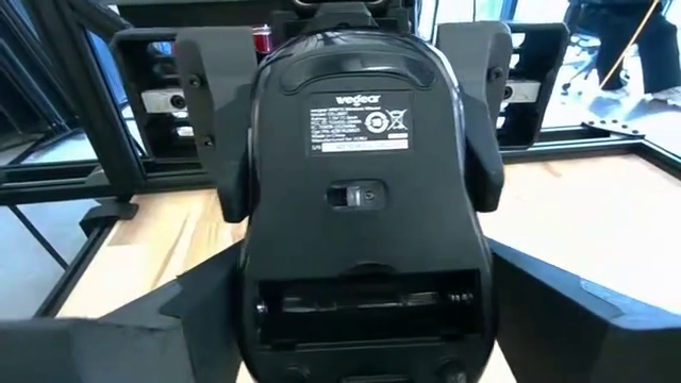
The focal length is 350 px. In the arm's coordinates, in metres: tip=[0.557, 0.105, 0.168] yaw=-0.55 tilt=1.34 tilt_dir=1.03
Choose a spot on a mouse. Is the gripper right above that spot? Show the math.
Mouse: at (362, 160)
Where the gripper would land: (373, 250)
Error right in the picture ≈ -0.005 m
Error up in the picture ≈ -0.009 m (as if seen from straight overhead; perspective puts the point's pixel above the landing spot)
Picture right, in the arm's axes = (cos(yaw), sin(yaw)) = (cos(-0.55), sin(-0.55)) = (0.853, -0.523)
Picture up, in the arm's axes = (-sin(yaw), cos(yaw)) = (0.523, 0.853)
Move = error right × picture right + error up × picture up = -0.005 × (0.853, -0.523) + (-0.009) × (0.523, 0.853) = (-0.009, -0.005) m
Goal = tip + move = (0.557, 0.105) + (-0.009, -0.005) = (0.548, 0.100) m
Distance to move = √((-0.009)² + (-0.005)²) = 0.010 m
Lined up (within 0.02 m)? 0.010 < 0.02, so yes
